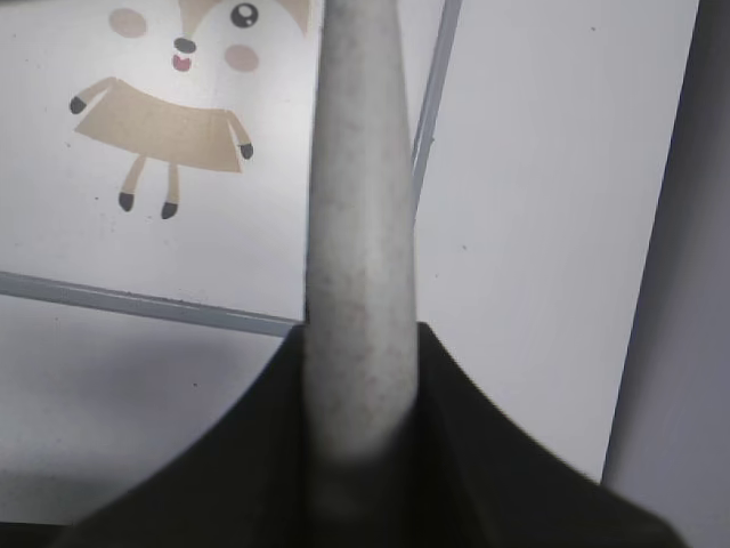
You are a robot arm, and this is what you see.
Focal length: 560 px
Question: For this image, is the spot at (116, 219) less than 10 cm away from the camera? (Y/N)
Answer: N

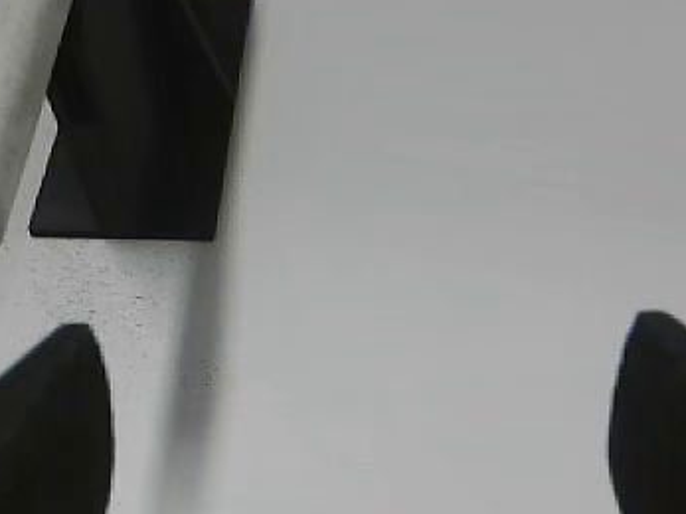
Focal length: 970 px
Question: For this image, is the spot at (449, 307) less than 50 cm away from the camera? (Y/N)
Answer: Y

